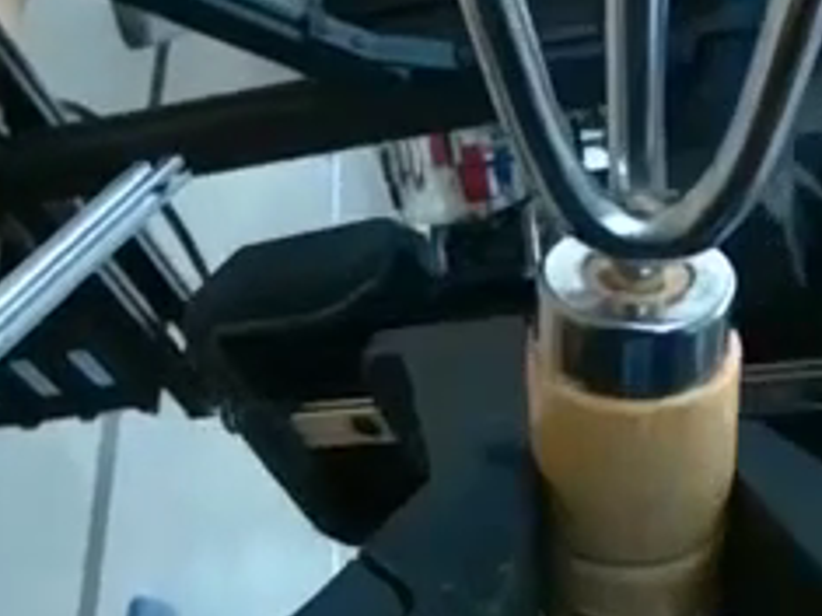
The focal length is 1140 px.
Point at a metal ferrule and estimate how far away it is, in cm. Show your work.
Position in the image: (634, 323)
Opposite edges: (539, 313), (727, 331)
Apparent span = sqrt((727 - 539)^2 + (331 - 313)^2) = 189 px
Real span: about 1.5 cm
Depth = focal length * real span / apparent span = 1140 * 1.5 / 189 = 9.0 cm
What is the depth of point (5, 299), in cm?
56.5
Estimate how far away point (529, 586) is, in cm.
8.0
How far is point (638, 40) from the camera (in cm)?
8.8
